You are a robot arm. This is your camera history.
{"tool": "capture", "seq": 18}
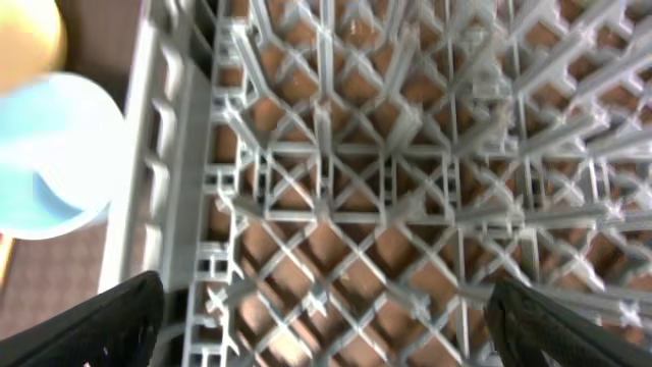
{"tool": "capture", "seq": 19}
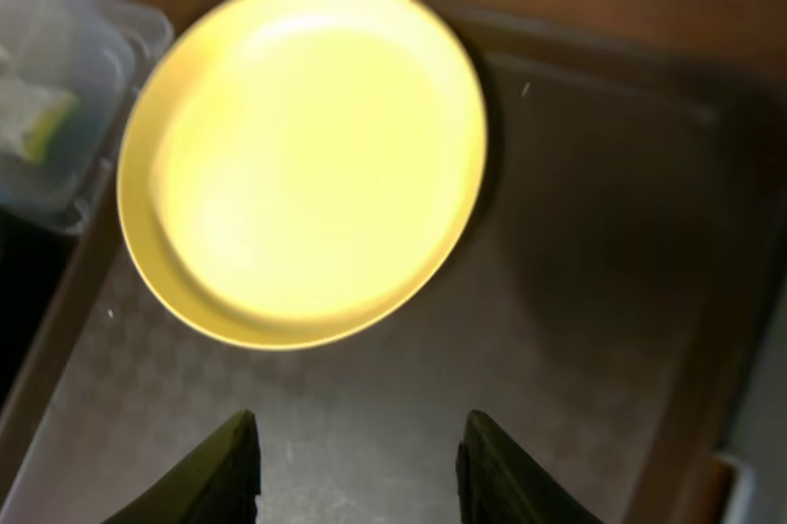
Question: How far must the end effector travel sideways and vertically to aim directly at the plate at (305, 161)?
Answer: 1.0 inches left and 0.7 inches up, then it's aligned.

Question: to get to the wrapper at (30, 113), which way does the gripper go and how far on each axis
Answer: Looks like 7.0 inches left, 1.5 inches up and 8.1 inches forward.

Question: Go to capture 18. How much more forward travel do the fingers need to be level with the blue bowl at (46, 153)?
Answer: I'd say 7.3 inches.

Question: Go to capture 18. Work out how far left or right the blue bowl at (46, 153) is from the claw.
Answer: Roughly 9.2 inches left for the blue bowl at (46, 153).

